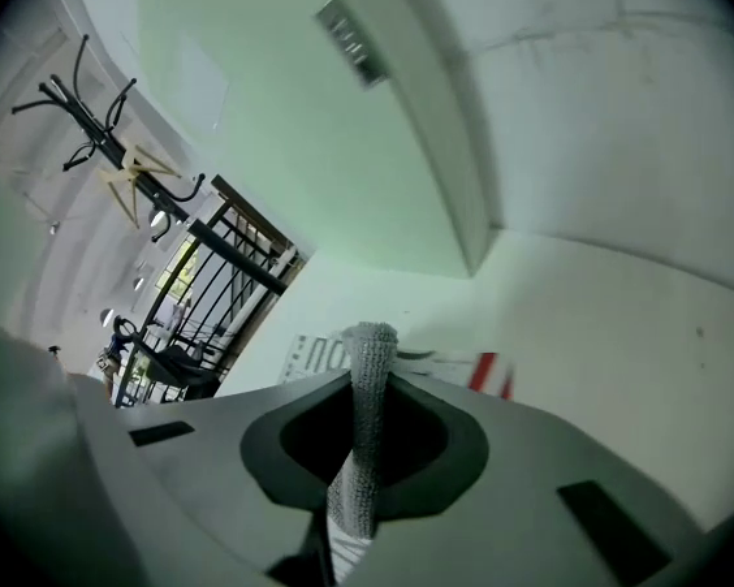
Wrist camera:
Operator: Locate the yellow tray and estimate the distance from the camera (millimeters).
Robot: I can't find the yellow tray in this picture.
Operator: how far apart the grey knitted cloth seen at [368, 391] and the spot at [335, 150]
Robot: The distance of the grey knitted cloth seen at [368, 391] from the spot at [335, 150] is about 124mm.
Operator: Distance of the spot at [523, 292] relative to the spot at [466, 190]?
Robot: The actual distance between the spot at [466, 190] and the spot at [523, 292] is close to 82mm.
